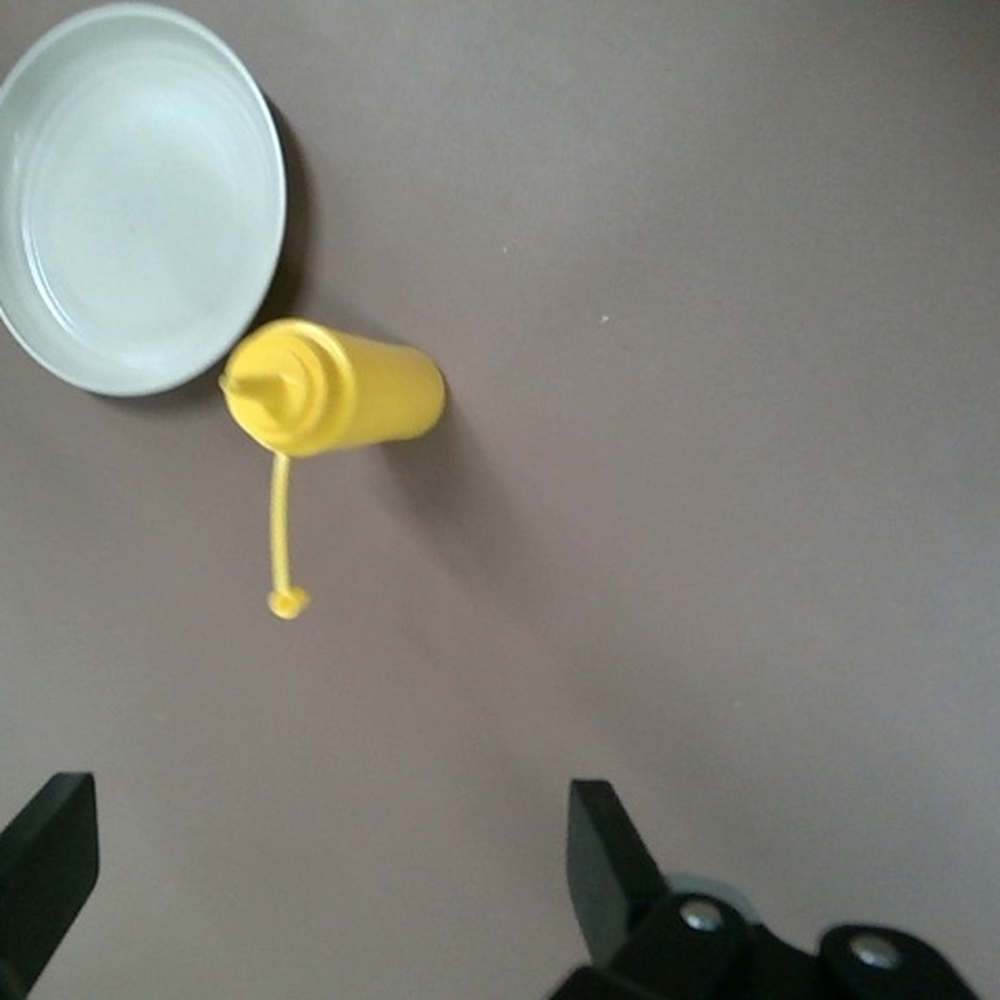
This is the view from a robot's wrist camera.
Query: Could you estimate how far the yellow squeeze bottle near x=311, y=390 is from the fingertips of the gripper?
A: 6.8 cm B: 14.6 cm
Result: B
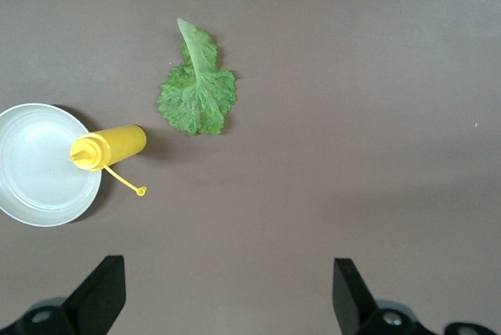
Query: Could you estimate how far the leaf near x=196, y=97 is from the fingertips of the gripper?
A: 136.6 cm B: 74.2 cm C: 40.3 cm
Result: C
